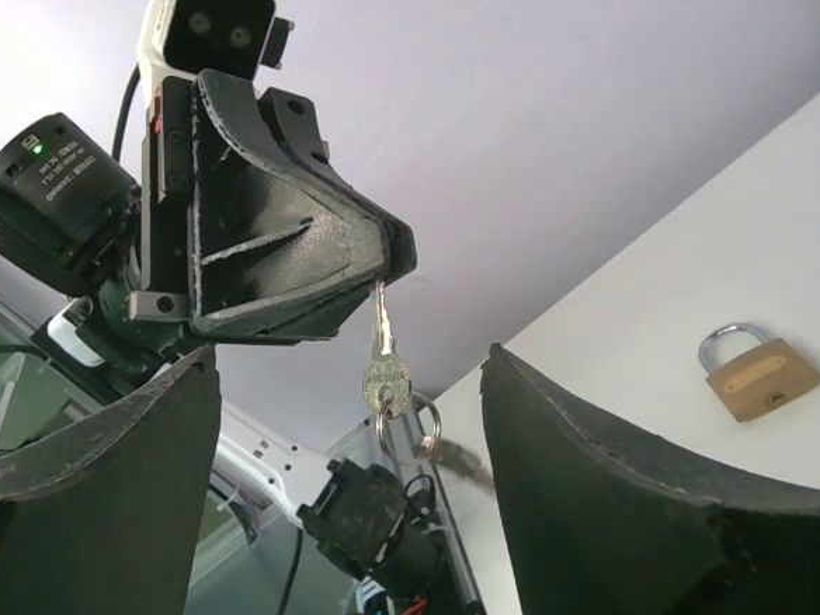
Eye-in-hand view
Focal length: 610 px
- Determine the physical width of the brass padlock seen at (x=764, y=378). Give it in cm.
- 6.7 centimeters.
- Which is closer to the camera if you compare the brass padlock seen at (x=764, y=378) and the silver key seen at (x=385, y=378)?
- The silver key.
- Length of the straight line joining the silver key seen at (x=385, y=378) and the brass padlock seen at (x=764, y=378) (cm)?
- 44.1 centimeters.
